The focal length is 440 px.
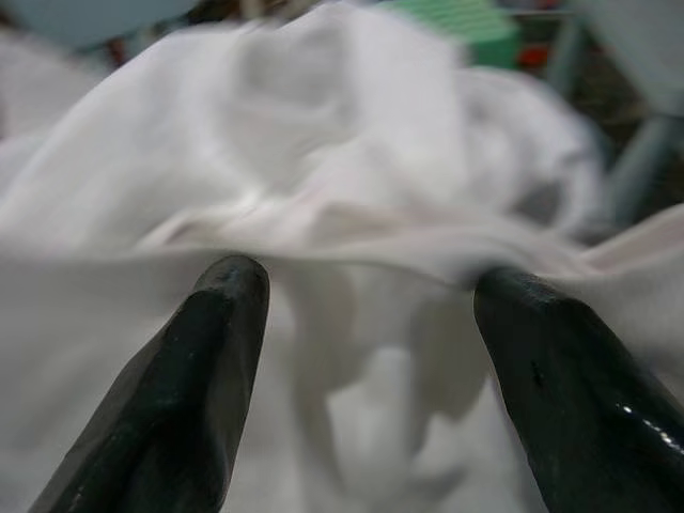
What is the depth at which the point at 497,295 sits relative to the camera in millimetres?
89

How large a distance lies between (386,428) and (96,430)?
7.0 cm

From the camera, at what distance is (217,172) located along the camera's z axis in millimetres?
116

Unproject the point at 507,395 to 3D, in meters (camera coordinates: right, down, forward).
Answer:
(0.032, 0.028, 0.087)

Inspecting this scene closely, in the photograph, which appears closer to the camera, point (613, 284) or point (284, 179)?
point (613, 284)

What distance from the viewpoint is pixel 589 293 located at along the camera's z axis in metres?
0.091

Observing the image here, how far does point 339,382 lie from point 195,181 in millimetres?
65

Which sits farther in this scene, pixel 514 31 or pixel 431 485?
pixel 514 31

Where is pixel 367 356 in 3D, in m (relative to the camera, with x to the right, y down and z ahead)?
(0.005, 0.026, 0.112)

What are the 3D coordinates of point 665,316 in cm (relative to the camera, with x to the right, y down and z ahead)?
(6.3, 1.2, 8.6)

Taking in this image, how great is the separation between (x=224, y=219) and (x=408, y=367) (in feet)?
0.194

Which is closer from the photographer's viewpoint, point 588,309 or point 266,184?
point 588,309

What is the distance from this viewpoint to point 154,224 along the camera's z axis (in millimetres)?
107

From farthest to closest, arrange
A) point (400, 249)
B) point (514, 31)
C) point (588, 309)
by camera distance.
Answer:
point (514, 31), point (400, 249), point (588, 309)

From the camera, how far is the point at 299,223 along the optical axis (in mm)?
108

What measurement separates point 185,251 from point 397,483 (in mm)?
77

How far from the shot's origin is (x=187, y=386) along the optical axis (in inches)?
2.39

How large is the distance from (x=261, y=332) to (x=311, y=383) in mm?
31

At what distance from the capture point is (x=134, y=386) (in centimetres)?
6.1

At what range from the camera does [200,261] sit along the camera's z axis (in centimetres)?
10.2

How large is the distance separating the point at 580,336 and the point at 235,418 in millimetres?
58

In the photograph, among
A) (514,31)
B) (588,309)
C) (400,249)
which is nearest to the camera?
(588,309)

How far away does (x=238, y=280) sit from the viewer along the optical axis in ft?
0.286
